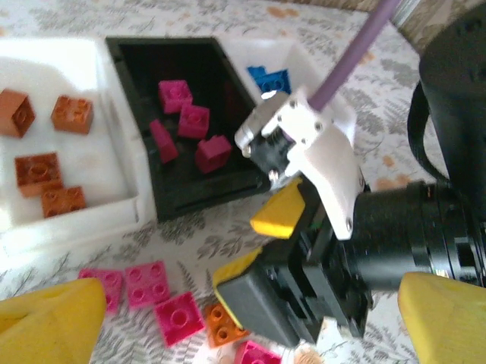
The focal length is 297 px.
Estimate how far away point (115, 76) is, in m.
0.261
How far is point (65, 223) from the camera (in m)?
0.217
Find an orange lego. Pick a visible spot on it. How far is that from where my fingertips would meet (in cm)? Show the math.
Where the fingertips would meet: pixel (251, 290), depth ≈ 9.4 cm
Orange lego: pixel (224, 325), depth ≈ 23.7 cm
Ahead = object depth − fingertip depth = 23.7 − 9.4 = 14.3 cm
Right of the fingertips ≈ -1.9 cm
Down from the fingertips ≈ 8.1 cm
Total distance = √(ahead² + right² + down²) = √(14.3² + (-1.9)² + 8.1²) = 16.5 cm
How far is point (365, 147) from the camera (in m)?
0.442
